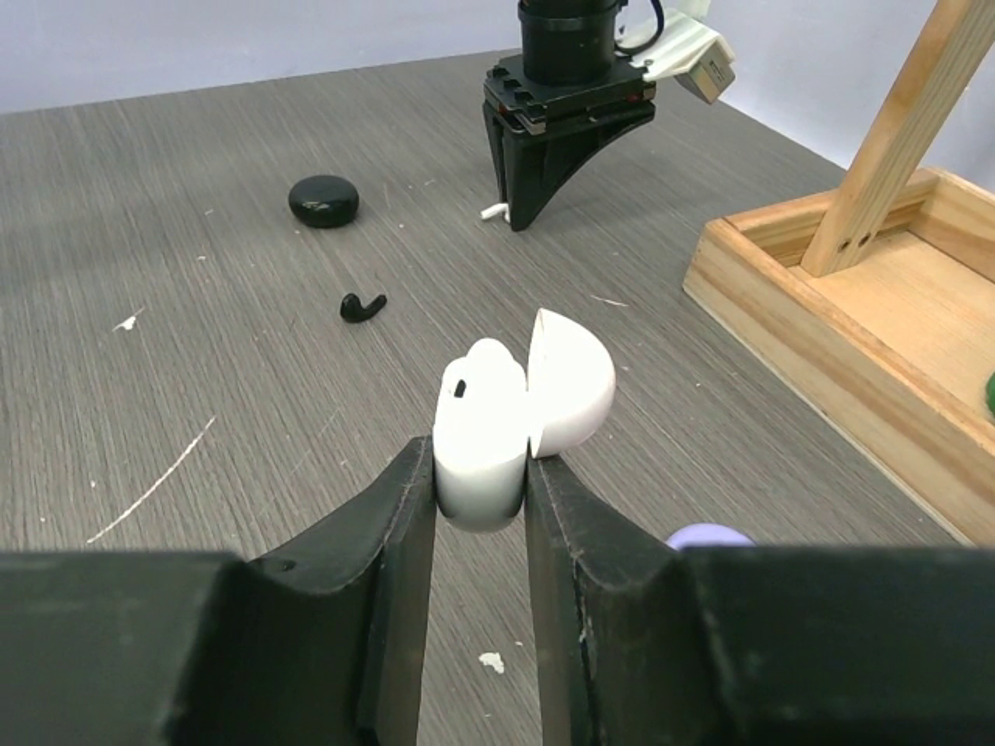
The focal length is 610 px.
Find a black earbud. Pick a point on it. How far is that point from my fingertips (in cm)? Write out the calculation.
Where the fingertips would meet: pixel (480, 453), depth ≈ 14.9 cm
Black earbud: pixel (353, 311), depth ≈ 36.1 cm
Forward = object depth - fingertip depth = 36.1 - 14.9 = 21.2 cm
Right of the fingertips ≈ -7.8 cm
Down from the fingertips ≈ -5.8 cm
Total distance = √(forward² + right² + down²) = √(21.2² + (-7.8)² + (-5.8)²) = 23.3 cm
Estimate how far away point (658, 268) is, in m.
0.43
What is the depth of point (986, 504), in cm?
27.4
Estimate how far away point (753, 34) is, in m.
0.63
